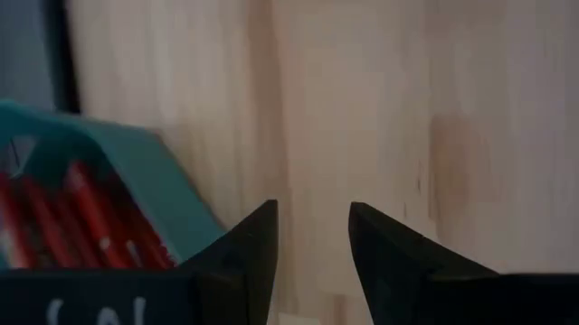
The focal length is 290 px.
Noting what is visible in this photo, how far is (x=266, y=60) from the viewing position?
25.9 centimetres

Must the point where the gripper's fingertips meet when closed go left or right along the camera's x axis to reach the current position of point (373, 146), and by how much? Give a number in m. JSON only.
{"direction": "right", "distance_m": 0.053}

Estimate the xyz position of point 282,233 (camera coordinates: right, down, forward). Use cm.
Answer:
(-0.8, 6.1, 26.4)

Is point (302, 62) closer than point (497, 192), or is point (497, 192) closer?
point (497, 192)

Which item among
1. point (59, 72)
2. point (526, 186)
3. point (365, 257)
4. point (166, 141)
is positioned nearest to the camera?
point (365, 257)

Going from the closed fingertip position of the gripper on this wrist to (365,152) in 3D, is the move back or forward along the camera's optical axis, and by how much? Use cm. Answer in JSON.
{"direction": "forward", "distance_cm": 12.1}

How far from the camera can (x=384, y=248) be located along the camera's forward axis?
2.95 inches

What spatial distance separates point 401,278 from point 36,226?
27.3 cm

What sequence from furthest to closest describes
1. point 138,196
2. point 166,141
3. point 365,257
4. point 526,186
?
point 166,141
point 138,196
point 526,186
point 365,257

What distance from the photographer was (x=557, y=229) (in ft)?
0.61

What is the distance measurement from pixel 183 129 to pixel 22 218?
146 mm

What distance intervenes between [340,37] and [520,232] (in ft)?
0.62

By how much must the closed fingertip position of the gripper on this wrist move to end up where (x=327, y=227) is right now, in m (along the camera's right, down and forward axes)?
(0.020, 0.033, 0.138)

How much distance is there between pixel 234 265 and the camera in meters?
0.06

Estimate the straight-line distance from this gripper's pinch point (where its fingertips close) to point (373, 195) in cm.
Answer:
13.3

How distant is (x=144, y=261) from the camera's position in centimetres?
25.1

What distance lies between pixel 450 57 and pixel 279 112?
0.14 meters

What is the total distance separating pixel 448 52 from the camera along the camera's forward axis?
202 mm

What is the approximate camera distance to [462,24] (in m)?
0.20

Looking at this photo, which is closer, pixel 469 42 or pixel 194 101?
pixel 469 42

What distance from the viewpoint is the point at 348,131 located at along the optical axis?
235 millimetres

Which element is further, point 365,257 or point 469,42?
point 469,42

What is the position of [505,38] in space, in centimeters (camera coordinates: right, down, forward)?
(13.9, -8.3, 18.9)

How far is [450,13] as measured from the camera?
0.656 ft

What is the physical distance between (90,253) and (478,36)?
331 mm

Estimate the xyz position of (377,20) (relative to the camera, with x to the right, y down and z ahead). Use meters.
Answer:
(0.065, -0.109, 0.219)

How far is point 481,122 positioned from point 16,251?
1.115 feet
